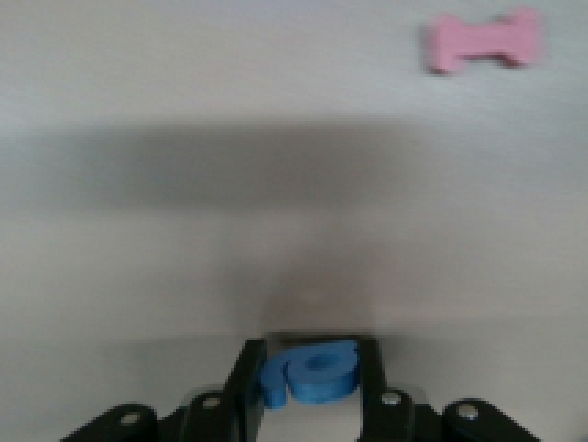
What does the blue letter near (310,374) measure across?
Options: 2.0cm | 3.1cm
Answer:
3.1cm
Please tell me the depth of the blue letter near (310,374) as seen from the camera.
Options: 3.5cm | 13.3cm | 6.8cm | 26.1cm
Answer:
13.3cm
